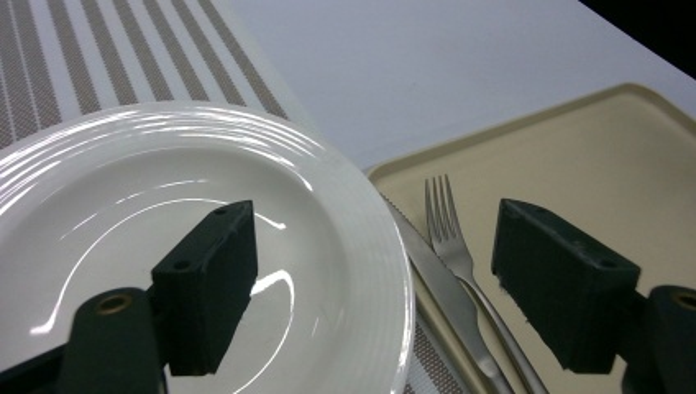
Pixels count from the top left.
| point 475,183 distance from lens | 10.4 inches |
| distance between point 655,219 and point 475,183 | 6.1 inches |
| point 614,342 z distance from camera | 2.7 inches |
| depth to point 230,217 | 3.4 inches |
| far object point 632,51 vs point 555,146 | point 632,51 |
